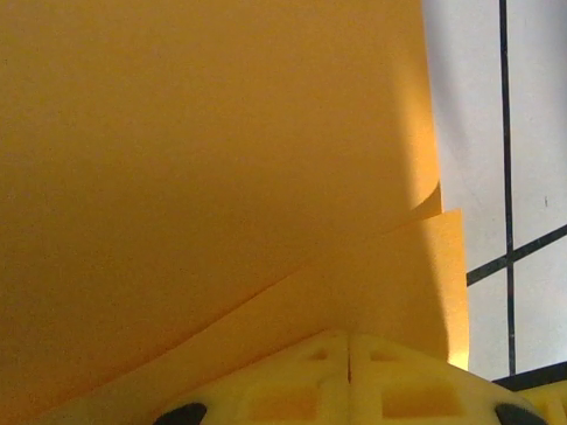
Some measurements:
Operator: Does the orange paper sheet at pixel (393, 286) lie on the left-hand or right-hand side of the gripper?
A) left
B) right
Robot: B
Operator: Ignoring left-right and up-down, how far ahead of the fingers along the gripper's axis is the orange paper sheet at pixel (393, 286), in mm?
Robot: 12 millimetres
